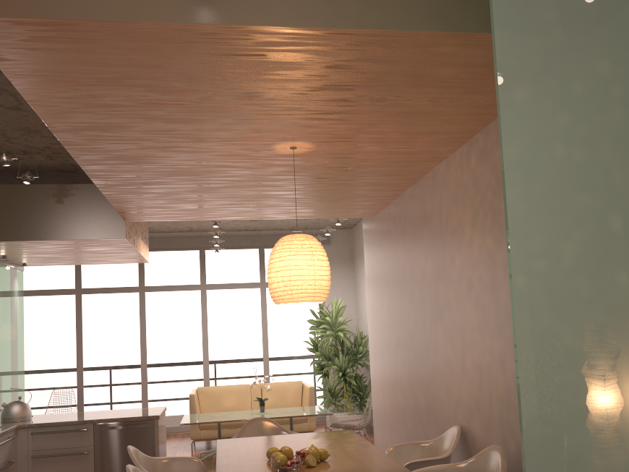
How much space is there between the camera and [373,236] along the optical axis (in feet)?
22.7

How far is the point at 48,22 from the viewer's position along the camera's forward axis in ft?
8.26

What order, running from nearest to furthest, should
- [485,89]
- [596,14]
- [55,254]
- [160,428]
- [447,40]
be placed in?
[596,14] → [447,40] → [485,89] → [160,428] → [55,254]

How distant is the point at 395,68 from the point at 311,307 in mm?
8371

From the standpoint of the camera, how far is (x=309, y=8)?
2647 millimetres

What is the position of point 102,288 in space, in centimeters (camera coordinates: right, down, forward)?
(-355, 88, 1071)

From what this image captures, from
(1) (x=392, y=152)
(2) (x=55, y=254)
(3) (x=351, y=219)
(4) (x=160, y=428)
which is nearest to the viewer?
(1) (x=392, y=152)

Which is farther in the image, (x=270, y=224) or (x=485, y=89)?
(x=270, y=224)

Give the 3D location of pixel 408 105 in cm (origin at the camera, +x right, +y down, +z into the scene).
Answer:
(52, -72, 358)

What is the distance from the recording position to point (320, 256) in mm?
4033

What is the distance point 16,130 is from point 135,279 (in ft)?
18.2

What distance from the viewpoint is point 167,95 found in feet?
10.8

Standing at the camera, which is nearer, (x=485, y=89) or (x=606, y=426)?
(x=606, y=426)

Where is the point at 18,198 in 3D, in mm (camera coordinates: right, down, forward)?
(-2958, -370, 6489)

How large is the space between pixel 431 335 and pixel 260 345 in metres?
6.26

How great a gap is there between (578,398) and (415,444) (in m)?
3.42

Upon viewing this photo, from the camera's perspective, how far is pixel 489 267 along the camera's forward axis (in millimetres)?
3968

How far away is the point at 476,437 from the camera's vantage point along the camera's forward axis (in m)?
4.19

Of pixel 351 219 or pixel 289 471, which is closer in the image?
pixel 289 471

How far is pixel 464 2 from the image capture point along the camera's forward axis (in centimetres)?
275

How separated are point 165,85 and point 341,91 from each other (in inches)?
34.5

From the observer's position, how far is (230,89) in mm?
3238

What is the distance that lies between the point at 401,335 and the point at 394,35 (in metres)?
3.67
